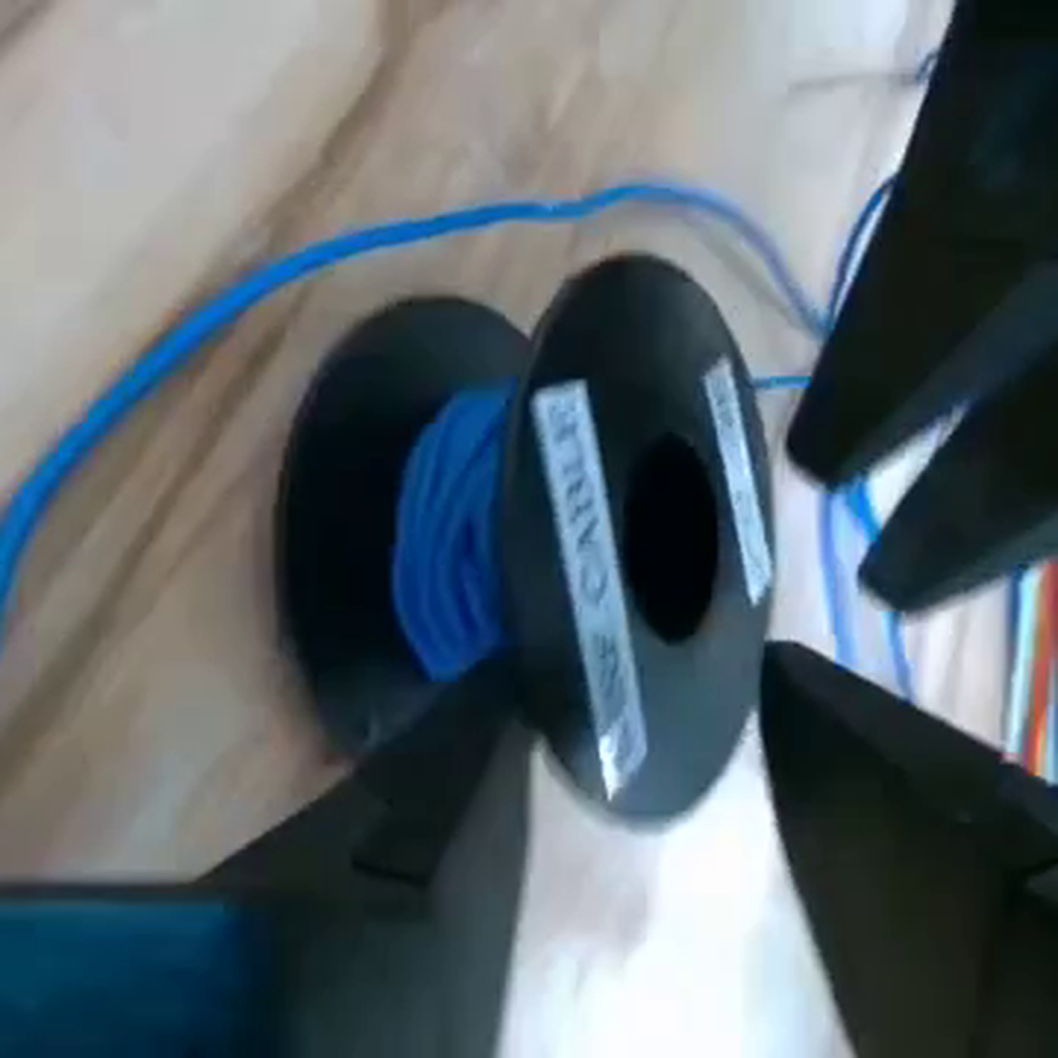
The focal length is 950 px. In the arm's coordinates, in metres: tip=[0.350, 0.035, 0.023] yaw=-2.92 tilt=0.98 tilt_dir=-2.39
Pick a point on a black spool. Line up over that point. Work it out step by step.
Black spool: at (639, 530)
Where the gripper would land: (640, 681)
Offset right in the image ~ 0.000 m
Offset up in the image ~ 0.017 m
Image right, in the arm's axes = (cos(yaw), sin(yaw)) = (cos(-2.92), sin(-2.92)) = (-0.976, -0.220)
Image up, in the arm's axes = (-sin(yaw), cos(yaw)) = (0.220, -0.976)
Move = offset right * image right + offset up * image up = 0.000 * (-0.976, -0.220) + 0.017 * (0.220, -0.976) = (0.004, -0.017) m
New position = tip + move = (0.350, 0.035) + (0.004, -0.017) = (0.354, 0.018) m
Length of the move = sqrt(0.004**2 + (-0.017)**2) = 0.017 m
Lined up to begin with (within 0.02 m)? 0.017 < 0.02, so yes
